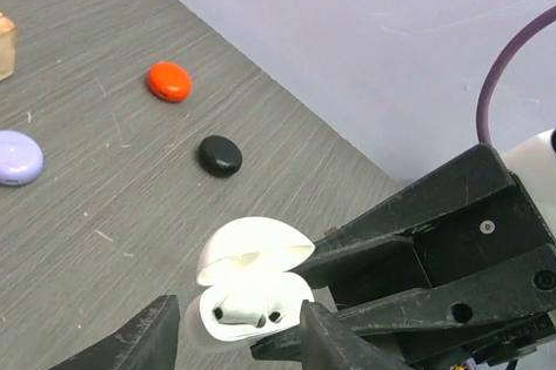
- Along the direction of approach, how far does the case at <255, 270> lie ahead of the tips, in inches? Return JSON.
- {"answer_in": 0.6}
